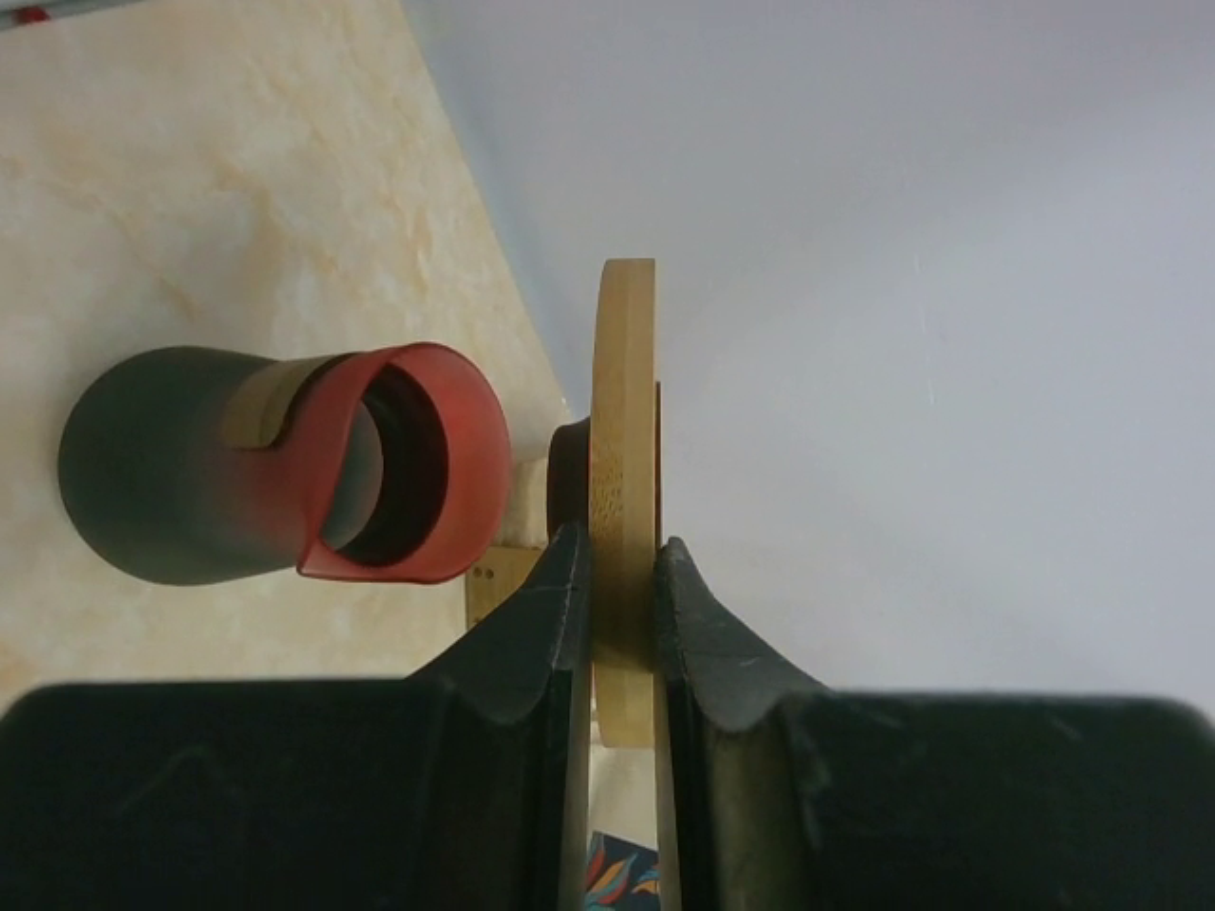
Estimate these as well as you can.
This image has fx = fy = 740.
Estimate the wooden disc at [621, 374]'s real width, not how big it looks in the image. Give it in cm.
~1.2 centimetres

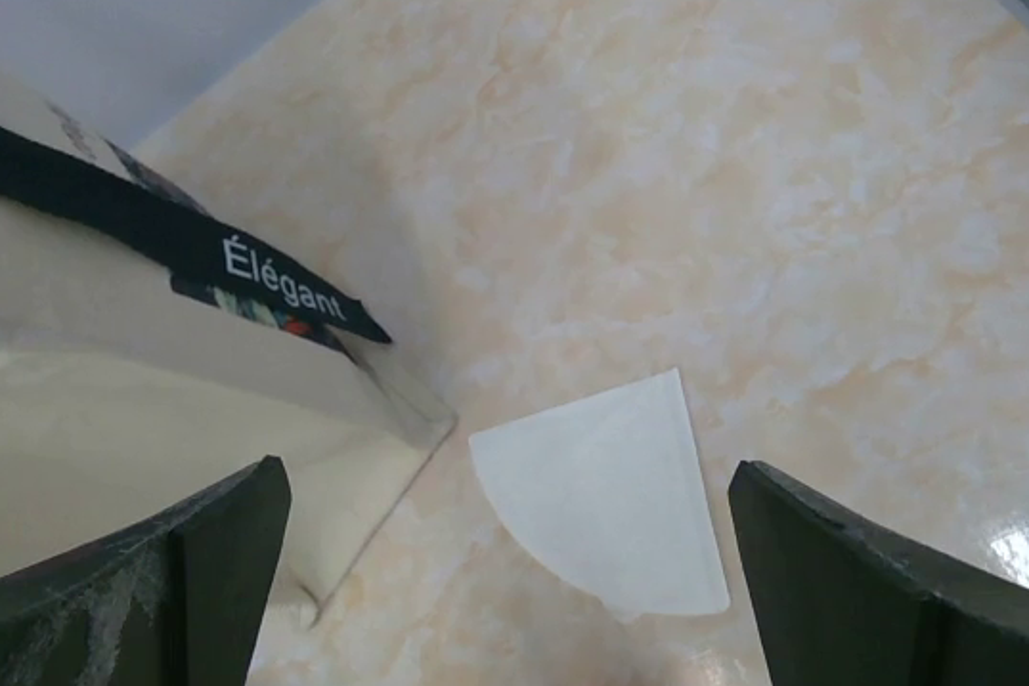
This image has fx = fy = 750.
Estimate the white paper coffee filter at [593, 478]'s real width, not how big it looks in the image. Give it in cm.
~9.8 centimetres

